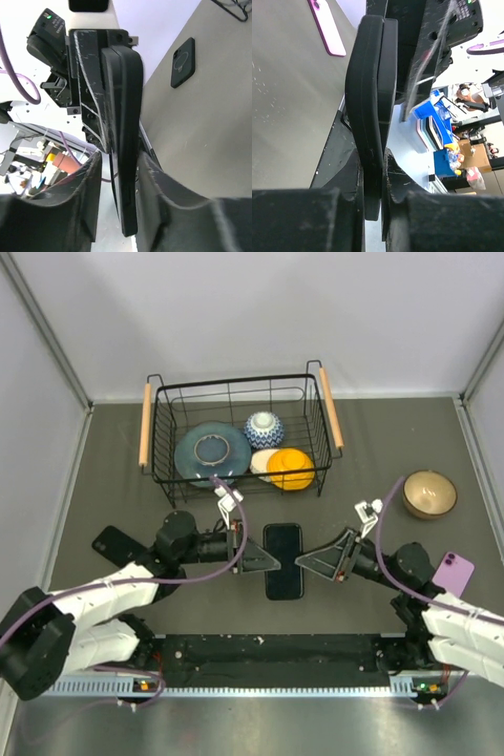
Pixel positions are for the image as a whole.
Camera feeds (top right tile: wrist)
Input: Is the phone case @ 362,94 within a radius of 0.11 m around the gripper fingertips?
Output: yes
